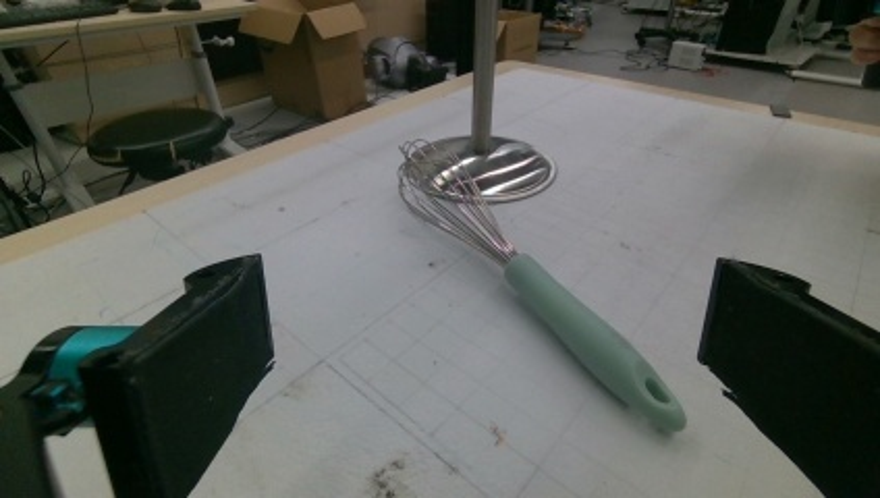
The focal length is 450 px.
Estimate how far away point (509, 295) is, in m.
0.297
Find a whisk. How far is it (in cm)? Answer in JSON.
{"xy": [441, 196], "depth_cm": 40.1}
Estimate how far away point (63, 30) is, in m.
1.139
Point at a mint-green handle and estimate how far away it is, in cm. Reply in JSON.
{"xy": [609, 357], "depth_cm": 22.8}
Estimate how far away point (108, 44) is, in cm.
167.0
